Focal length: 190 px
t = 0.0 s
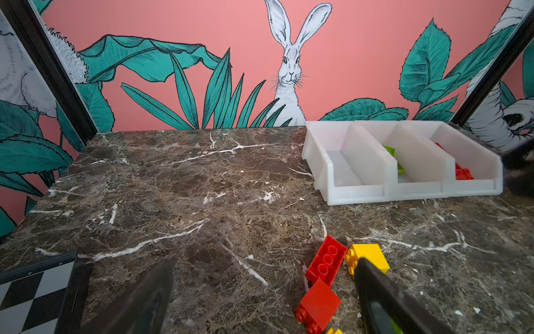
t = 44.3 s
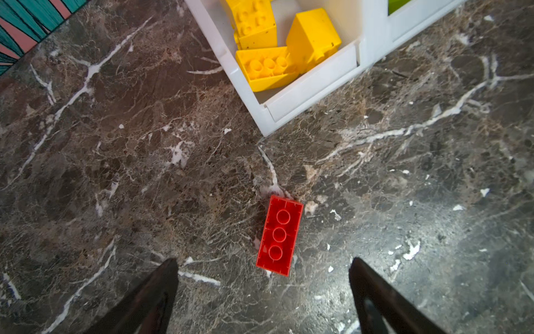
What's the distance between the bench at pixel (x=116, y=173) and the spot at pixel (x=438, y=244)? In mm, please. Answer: 356 mm
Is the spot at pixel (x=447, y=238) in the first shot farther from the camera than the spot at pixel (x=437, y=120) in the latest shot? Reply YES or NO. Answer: YES
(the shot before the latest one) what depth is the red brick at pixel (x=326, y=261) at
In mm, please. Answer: 263 mm
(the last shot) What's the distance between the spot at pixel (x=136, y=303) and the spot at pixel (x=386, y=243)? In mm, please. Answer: 206 mm
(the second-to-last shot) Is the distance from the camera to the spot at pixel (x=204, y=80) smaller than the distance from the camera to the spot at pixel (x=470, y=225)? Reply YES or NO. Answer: NO
